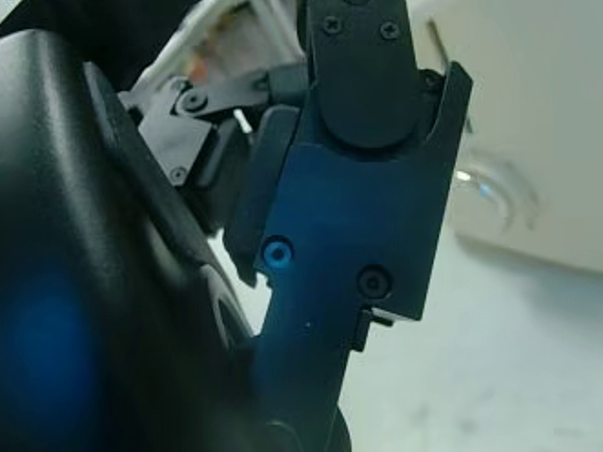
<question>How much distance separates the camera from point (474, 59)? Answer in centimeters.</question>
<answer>Approx. 17.9 centimeters</answer>
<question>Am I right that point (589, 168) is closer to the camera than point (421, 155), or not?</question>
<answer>No</answer>
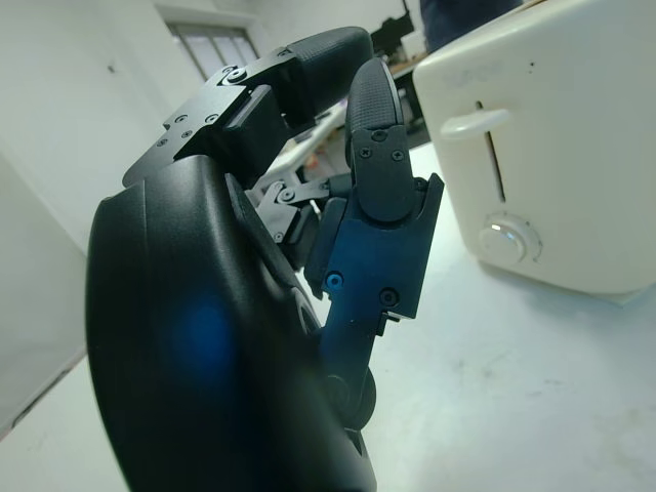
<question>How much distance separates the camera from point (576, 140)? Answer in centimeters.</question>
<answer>Approx. 14.0 centimeters</answer>
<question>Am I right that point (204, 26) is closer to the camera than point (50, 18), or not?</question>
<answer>No</answer>
